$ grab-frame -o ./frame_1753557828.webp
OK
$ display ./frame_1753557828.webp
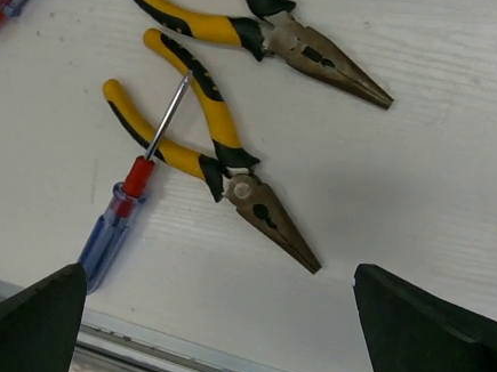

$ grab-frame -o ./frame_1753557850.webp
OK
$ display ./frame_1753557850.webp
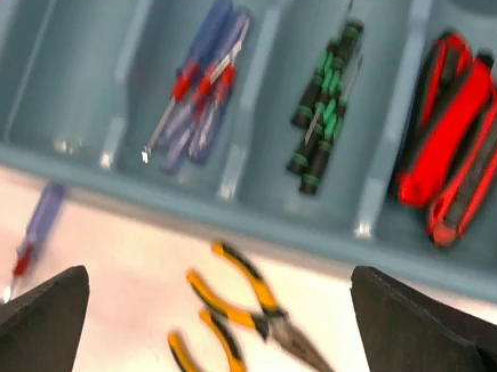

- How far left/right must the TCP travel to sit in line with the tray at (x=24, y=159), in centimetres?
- I'd say 16.9 cm left.
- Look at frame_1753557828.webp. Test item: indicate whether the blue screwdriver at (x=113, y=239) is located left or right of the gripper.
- The blue screwdriver at (x=113, y=239)? left.
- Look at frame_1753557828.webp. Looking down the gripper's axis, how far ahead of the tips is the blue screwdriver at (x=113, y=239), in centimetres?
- 8.5 cm or so.
